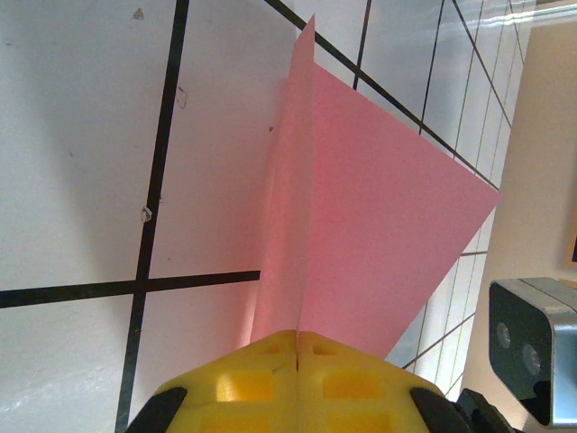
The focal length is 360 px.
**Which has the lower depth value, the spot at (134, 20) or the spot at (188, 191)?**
The spot at (134, 20) sits closer.

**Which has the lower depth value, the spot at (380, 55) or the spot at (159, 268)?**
The spot at (159, 268) sits closer.

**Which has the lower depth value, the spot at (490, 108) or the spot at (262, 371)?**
The spot at (262, 371) sits closer.

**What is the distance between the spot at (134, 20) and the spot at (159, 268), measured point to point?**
That's roughly 2.7in.

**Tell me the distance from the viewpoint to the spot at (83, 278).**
The depth is 3.6in.

